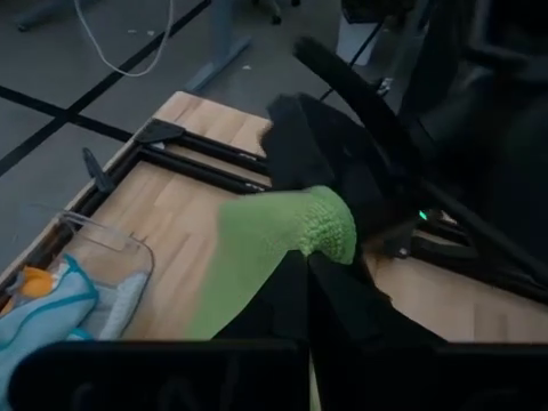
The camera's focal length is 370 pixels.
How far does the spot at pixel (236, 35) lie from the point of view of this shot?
I'd say 245.6cm.
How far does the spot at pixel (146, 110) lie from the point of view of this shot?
I'd say 195.5cm.
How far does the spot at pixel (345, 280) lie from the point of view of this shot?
I'd say 8.4cm.
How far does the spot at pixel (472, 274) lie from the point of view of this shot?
I'd say 51.3cm.
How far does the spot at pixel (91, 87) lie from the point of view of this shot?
I'd say 202.5cm.
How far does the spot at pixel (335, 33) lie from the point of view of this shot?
I'd say 267.2cm.
